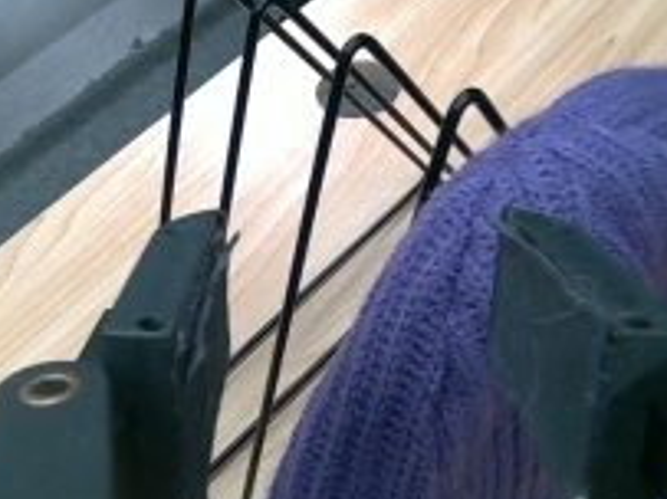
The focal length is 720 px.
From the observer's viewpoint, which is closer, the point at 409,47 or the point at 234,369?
the point at 234,369

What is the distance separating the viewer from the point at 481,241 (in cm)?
11.8

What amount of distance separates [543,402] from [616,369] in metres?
0.016

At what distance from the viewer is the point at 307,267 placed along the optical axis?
346mm

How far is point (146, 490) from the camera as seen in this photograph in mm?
79

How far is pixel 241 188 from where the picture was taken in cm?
38.3

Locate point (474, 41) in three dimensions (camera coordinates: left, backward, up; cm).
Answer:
(-8.4, -42.8, 12.5)

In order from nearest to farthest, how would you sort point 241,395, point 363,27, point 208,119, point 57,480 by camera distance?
point 57,480, point 241,395, point 208,119, point 363,27

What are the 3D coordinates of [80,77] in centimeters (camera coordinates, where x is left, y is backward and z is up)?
(51.0, -139.5, 34.7)

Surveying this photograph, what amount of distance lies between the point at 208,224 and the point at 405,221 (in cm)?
26.5

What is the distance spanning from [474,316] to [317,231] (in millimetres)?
241

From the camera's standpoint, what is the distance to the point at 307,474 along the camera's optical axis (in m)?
0.130

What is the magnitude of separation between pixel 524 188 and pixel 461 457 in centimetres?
4.9

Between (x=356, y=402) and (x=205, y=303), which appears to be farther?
(x=356, y=402)

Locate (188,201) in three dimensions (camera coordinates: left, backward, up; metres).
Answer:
(0.079, -0.384, 0.026)

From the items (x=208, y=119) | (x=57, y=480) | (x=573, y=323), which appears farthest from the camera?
(x=208, y=119)

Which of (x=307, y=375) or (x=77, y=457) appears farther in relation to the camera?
(x=307, y=375)

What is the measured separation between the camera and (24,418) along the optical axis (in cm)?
6.4

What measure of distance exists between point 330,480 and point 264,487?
16.8 cm

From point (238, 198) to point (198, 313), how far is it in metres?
0.300

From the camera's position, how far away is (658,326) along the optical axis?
0.238 ft

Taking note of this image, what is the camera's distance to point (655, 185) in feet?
0.440

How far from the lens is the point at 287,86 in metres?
0.428
